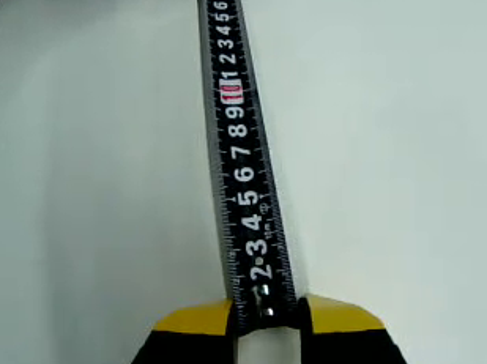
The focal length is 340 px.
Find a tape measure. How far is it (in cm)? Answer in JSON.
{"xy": [254, 251], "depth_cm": 11.7}
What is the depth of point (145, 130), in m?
0.158
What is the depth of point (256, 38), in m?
0.176
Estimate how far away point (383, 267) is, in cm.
12.8
